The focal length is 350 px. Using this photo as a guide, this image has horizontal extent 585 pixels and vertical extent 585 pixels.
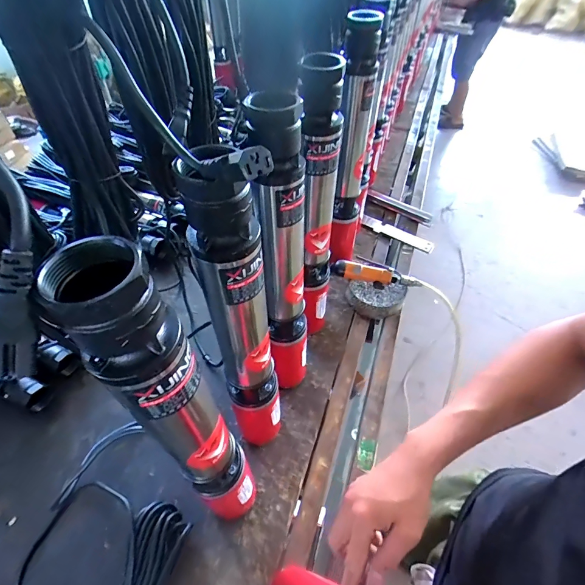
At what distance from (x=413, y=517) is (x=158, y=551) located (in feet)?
1.262

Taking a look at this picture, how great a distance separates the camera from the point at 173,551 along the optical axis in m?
0.511

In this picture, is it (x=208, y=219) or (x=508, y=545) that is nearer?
(x=208, y=219)

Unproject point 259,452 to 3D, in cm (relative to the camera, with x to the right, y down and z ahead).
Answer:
(-6.0, 29.0, 63.4)

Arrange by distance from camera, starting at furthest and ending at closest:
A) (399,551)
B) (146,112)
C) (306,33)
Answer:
(306,33)
(399,551)
(146,112)

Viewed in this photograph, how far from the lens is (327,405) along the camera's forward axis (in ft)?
2.258

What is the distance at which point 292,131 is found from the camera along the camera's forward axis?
0.338 m

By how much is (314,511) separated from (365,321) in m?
0.415

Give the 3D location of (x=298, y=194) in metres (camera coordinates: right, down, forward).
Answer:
(0.006, -0.109, 0.388)

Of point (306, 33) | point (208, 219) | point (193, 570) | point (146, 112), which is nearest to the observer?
point (146, 112)

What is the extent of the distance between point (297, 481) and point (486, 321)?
5.473 ft

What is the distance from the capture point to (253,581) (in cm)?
50.7

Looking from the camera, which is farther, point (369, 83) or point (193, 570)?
point (369, 83)

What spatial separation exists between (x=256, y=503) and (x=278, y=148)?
548 mm

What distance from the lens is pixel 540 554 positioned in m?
0.307

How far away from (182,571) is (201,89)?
2.287ft

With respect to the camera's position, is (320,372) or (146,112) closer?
(146,112)

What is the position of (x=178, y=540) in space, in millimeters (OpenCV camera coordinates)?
(-170, 370, 520)

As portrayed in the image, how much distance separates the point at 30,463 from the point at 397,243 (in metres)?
0.980

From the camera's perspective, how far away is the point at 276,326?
22.01 inches

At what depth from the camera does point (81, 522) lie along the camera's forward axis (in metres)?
0.573

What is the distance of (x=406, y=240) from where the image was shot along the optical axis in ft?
3.331

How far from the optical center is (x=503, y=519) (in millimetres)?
396
